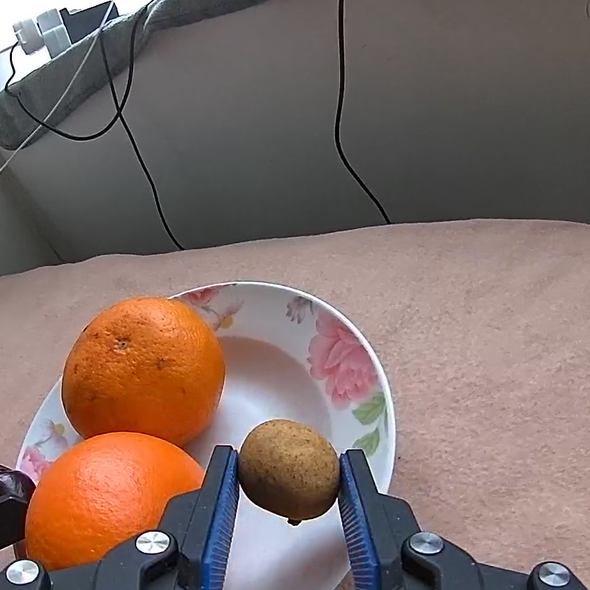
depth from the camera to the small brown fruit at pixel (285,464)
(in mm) approximately 108 mm
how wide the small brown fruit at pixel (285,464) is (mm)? approximately 28 mm
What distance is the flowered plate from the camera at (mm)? approximately 189 mm
